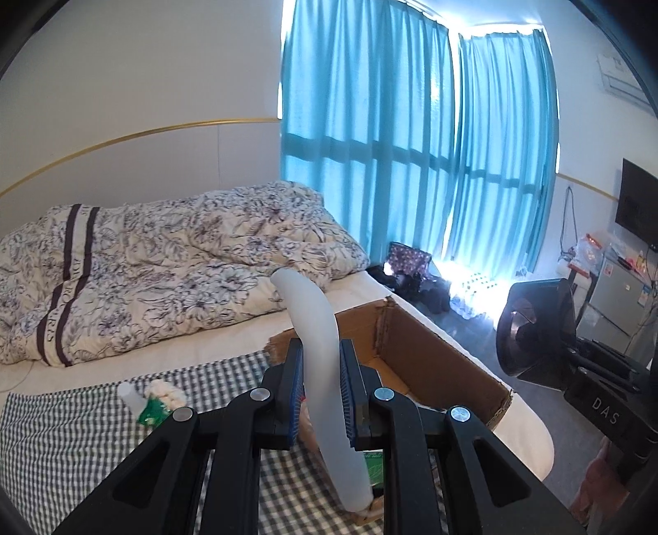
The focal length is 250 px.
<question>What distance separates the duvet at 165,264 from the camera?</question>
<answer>71.8 centimeters</answer>
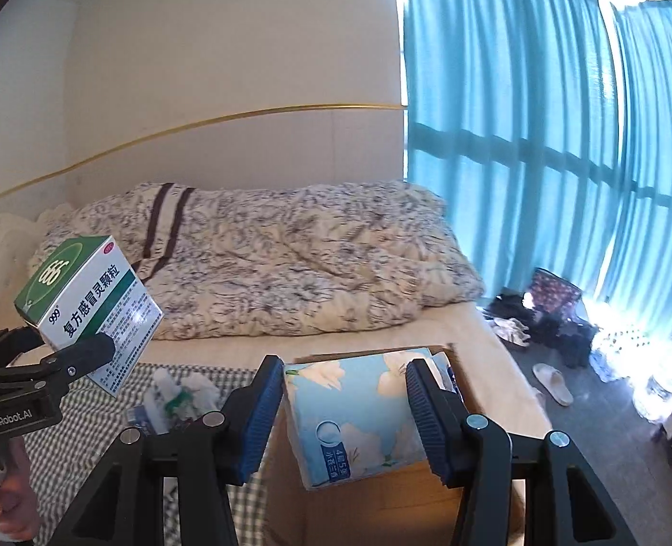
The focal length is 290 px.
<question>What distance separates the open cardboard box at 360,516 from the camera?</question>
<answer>28.5 centimeters</answer>
